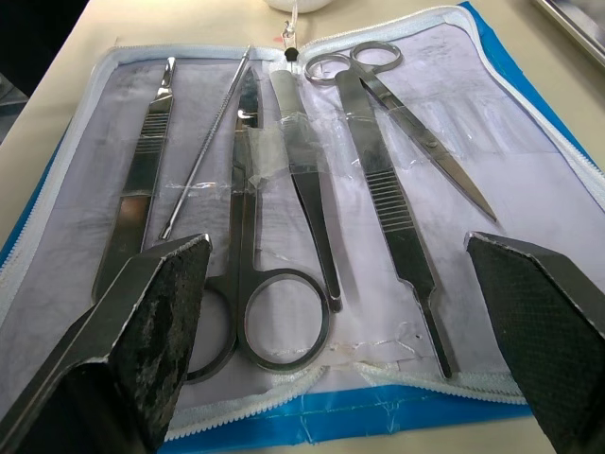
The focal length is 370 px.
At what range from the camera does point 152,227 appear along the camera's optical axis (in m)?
0.108

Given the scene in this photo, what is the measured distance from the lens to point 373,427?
0.076 meters

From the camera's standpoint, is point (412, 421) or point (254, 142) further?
point (254, 142)

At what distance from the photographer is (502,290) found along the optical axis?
83 mm

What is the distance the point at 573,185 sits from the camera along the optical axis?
10.4 cm

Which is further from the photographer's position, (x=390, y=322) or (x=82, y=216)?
(x=82, y=216)

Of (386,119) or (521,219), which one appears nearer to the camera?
(521,219)

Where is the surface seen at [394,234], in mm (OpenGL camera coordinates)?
(25, -3, -102)

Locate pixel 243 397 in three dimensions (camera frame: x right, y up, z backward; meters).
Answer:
(-0.013, -0.037, -0.079)

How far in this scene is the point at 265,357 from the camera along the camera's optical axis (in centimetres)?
8.5

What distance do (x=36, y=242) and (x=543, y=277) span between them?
0.420 feet

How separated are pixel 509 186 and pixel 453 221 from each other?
0.021m

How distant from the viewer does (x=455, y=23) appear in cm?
16.7

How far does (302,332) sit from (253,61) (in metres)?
0.126

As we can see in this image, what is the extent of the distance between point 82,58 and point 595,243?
21.9cm

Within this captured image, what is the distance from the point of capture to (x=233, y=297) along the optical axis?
94mm

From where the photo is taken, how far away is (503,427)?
74 mm

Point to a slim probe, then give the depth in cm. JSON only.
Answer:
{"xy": [214, 129], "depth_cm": 13.2}
